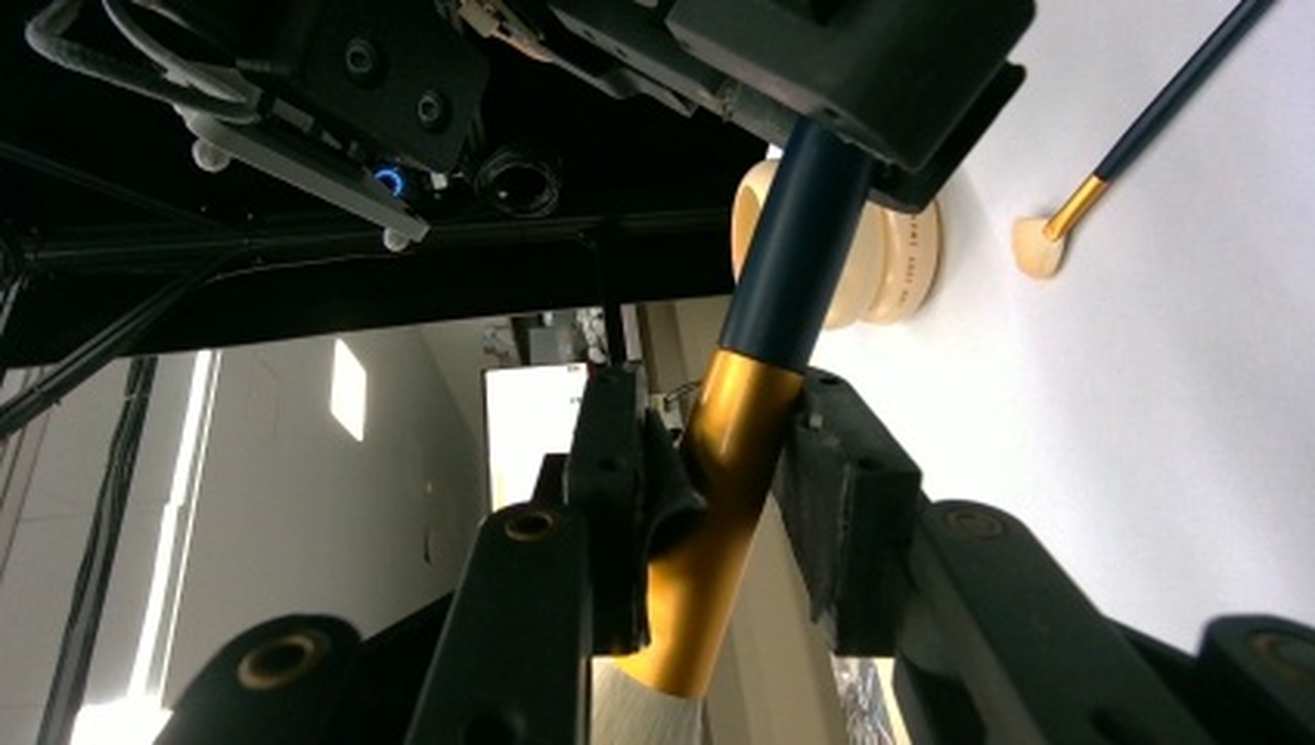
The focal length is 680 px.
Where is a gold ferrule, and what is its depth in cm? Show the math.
Pixel: (752, 389)
Edges: (656, 686), (758, 361)
Apparent size = √((758 - 656)² + (686 - 361)²) = 341 px
Actual size ≈ 4.8 cm
Depth = focal length × actual size / apparent size = 680 × 4.8 / 341 = 9.6 cm
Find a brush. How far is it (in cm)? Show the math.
Pixel: (649, 690)
Edges: (688, 427), (777, 454)
Apparent size = √((777 - 688)² + (454 - 427)²) = 93 px
Actual size ≈ 1.3 cm
Depth = focal length × actual size / apparent size = 680 × 1.3 / 93 = 9.5 cm
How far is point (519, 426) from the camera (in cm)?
177.5
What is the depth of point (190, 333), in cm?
117.3
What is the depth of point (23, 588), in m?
1.57
